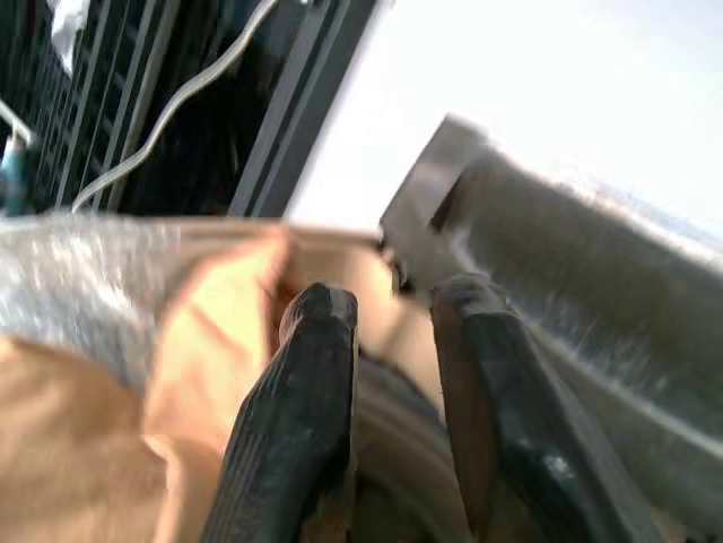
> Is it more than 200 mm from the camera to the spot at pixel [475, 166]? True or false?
true
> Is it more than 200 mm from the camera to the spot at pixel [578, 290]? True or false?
true
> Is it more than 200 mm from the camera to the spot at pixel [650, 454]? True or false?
true
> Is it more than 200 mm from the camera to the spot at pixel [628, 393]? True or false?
true
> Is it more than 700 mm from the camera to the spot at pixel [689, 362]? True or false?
false
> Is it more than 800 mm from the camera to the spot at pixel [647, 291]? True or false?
false
